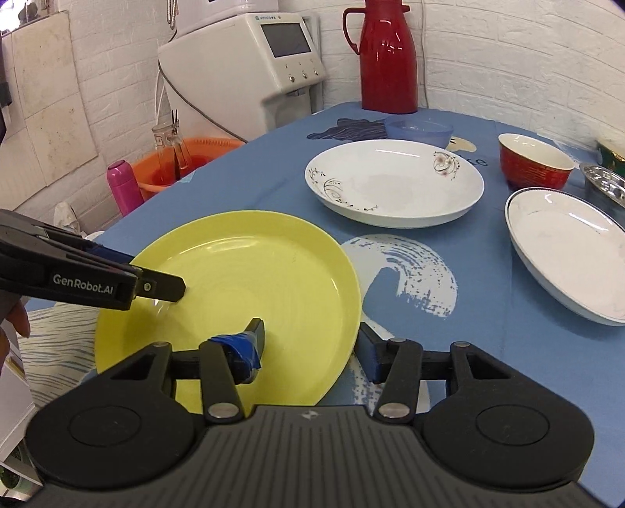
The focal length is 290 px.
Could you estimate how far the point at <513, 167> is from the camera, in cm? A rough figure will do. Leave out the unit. 26
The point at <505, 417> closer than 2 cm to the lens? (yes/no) No.
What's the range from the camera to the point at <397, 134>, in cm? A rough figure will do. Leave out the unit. 35
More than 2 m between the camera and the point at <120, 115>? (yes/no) No.
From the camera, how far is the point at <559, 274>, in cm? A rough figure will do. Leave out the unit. 17
